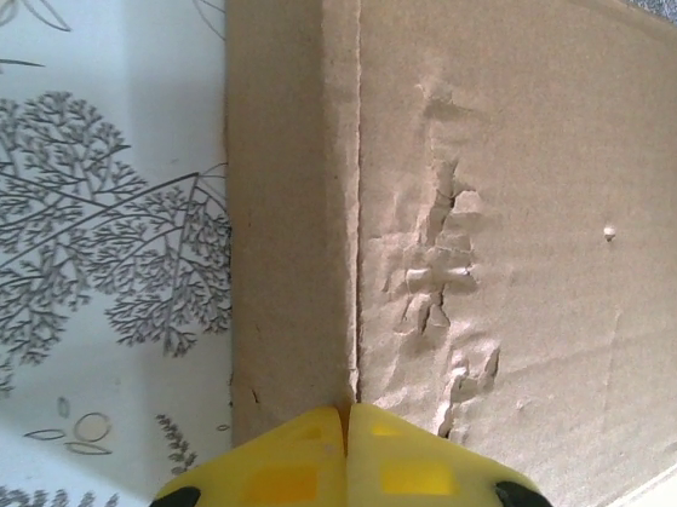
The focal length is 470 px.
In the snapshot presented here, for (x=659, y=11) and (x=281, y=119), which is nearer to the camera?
(x=281, y=119)

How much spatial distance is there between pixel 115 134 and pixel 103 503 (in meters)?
0.091

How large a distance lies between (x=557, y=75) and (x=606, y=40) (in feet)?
0.091

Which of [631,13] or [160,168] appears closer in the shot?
[160,168]

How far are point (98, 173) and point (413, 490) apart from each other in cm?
9.6

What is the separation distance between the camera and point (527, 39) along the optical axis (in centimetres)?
12.0

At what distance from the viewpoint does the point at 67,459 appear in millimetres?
110

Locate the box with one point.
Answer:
(492, 212)

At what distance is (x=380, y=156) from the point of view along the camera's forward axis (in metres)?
0.096

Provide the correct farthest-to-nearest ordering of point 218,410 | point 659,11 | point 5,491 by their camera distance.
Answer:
point 659,11 > point 218,410 > point 5,491

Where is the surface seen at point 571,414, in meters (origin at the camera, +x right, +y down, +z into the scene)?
(0.070, 0.049, 0.141)

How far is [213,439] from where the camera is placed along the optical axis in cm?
13.0

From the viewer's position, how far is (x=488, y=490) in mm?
61

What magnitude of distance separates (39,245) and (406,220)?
8.2cm

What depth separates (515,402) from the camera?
0.410ft

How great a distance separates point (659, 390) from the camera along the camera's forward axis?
6.83 inches

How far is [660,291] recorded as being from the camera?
16.8cm

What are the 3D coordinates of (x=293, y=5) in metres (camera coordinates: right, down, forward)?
(-0.009, -0.051, 0.097)
